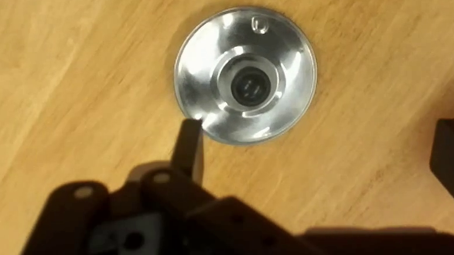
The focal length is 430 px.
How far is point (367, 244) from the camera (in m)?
0.092
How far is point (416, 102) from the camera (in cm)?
31.5
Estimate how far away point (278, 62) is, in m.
0.277
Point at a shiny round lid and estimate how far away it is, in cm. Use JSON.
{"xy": [244, 76], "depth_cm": 26.7}
